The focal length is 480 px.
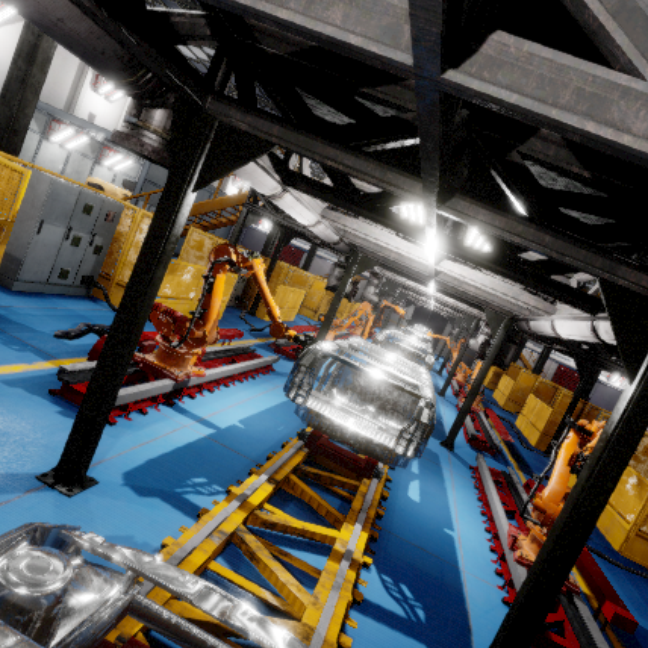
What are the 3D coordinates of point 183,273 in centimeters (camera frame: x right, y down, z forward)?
(-335, -120, 1197)

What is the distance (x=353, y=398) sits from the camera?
9.49 meters

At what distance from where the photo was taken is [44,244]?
30.8 feet

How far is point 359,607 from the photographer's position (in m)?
4.27

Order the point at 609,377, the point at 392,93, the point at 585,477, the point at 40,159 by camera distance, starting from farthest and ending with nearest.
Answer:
the point at 609,377 > the point at 40,159 > the point at 392,93 > the point at 585,477

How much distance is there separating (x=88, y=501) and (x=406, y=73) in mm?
4180

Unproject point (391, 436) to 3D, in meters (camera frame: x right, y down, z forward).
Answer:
(0.84, 1.39, 5.83)

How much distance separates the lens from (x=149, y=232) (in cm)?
409

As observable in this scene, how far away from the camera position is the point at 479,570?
593 centimetres

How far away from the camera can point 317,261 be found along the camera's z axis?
55.4 metres

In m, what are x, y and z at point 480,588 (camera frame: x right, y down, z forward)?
(1.86, 3.12, 5.49)

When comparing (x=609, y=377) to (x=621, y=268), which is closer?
(x=621, y=268)

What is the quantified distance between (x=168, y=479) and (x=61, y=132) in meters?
26.9

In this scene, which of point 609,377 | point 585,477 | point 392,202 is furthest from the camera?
point 609,377

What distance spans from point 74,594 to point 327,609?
208cm

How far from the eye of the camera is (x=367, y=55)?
177 centimetres

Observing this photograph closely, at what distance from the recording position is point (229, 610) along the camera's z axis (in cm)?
231

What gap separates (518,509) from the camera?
8231 millimetres

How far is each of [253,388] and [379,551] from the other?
189 inches

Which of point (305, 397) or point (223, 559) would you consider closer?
point (223, 559)

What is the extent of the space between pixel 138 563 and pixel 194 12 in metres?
3.48

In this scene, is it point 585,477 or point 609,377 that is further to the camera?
point 609,377

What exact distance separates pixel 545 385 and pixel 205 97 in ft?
65.5
